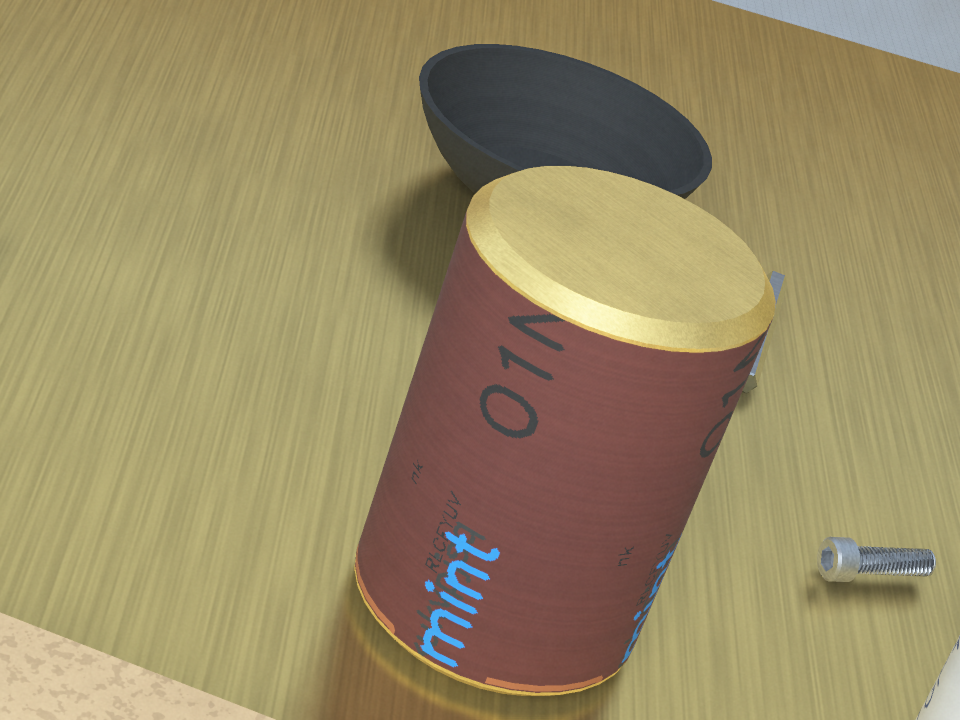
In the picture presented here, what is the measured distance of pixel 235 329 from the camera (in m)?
0.620

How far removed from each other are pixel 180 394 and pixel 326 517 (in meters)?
0.059

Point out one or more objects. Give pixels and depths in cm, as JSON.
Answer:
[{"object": "bowl", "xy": [553, 119], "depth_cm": 77.2}]

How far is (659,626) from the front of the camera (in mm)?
559

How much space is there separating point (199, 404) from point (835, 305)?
255 millimetres

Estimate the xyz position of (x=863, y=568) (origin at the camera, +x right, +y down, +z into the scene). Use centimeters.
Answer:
(10.7, 5.8, 59.8)

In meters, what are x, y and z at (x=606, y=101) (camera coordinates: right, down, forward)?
(0.045, -0.093, 0.772)

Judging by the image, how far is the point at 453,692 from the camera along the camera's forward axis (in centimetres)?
51.4

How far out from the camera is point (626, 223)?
49.7cm

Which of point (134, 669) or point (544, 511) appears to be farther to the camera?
point (544, 511)

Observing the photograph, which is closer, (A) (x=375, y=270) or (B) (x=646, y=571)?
(B) (x=646, y=571)

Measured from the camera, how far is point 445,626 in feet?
1.665

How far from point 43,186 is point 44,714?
0.279 metres

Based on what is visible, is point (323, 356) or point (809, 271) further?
point (809, 271)

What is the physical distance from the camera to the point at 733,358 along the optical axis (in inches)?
18.72

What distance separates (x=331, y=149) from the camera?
731mm

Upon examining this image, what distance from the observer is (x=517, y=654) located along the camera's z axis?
1.664 ft

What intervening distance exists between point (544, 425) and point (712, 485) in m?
0.159
